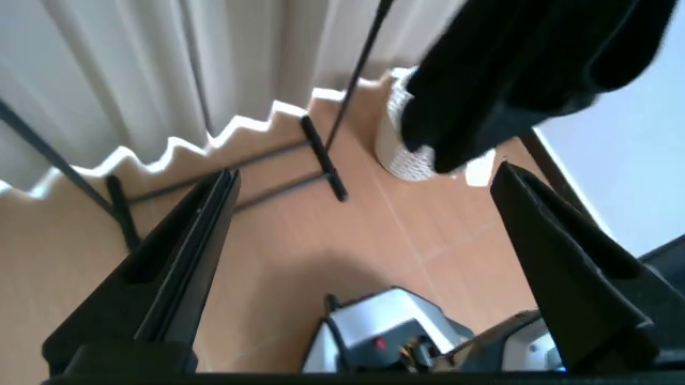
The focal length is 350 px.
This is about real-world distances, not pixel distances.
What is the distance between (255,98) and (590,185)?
1.510 metres

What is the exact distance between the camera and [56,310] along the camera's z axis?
3.537 ft

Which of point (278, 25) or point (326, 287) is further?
point (326, 287)

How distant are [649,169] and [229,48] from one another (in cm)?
161.1

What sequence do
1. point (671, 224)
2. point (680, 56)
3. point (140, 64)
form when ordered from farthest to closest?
point (671, 224) → point (680, 56) → point (140, 64)

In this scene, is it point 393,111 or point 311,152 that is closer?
point 393,111

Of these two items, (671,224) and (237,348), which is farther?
(671,224)

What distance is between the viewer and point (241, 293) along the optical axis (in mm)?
1221

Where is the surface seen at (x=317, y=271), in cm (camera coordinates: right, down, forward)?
(-8.1, 30.0, 130.7)

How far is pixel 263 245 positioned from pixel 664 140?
5.023 feet

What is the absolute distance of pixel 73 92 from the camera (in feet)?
3.032

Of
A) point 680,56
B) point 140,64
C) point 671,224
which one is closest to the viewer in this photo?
point 140,64

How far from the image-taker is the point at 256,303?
48.09 inches

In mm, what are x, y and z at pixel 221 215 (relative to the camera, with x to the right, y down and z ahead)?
(-66, 14, 197)

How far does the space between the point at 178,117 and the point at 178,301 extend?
120.0 cm

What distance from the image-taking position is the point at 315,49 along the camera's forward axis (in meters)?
1.201

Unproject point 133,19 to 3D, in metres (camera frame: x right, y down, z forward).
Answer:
(-0.495, -0.412, 0.834)

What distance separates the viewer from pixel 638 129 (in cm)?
132.4

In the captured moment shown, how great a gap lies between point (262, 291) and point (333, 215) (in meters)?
0.394

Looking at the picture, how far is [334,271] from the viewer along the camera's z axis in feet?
4.333

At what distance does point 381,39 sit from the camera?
53.70 inches

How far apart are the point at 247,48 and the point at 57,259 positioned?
3.040 ft

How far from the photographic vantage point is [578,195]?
64.05 inches
